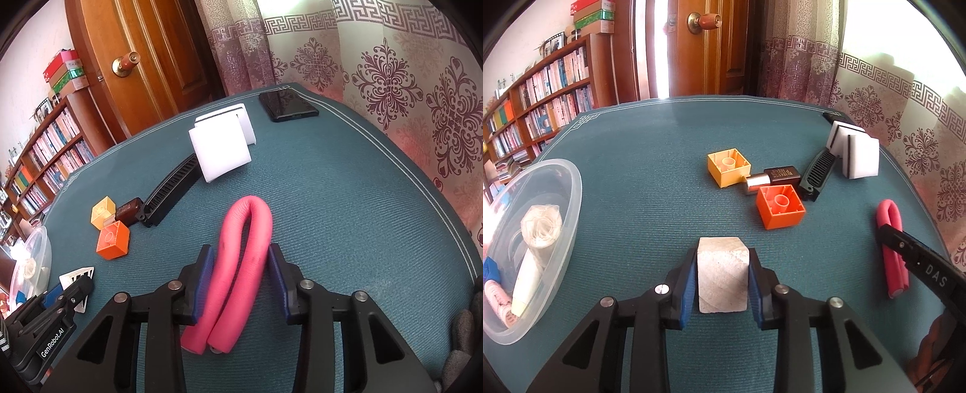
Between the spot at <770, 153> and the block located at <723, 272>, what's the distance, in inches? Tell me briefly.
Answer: About 6.6 in.
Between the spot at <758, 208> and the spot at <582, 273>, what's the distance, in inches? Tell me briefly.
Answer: About 6.3 in.
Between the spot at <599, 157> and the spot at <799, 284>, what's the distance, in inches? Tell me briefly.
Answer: About 10.8 in.
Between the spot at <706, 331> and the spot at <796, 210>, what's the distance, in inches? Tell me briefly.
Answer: About 4.3 in.
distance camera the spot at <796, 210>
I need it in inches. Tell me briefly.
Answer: It's 5.5 in away.
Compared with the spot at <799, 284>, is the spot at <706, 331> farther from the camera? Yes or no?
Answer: No
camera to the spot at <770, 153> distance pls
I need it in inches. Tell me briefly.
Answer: 8.7 in.
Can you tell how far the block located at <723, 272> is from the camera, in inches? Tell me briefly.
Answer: The depth is 4.0 in.
